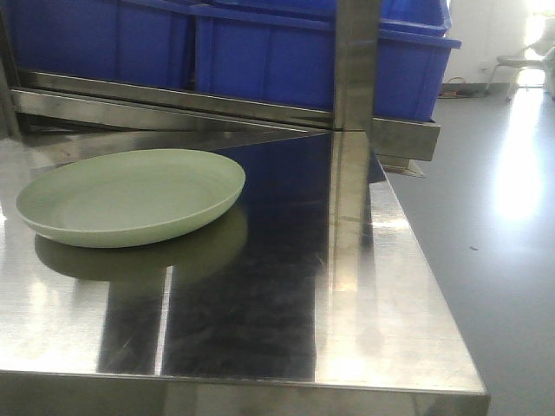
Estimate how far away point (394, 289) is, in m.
0.320
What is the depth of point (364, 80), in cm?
70.2
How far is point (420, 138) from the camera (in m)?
0.784
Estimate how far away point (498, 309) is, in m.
1.486
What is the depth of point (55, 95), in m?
0.767
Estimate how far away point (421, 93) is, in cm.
78.8
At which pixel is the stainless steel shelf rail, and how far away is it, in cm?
(54, 120), 84.2 cm
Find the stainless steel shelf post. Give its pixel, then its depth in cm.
(357, 22), 67.2 cm
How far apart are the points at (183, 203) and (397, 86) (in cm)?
51.4
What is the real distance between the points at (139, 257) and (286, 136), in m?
0.477
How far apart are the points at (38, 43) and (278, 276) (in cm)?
77.7
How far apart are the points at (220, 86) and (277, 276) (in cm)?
56.4
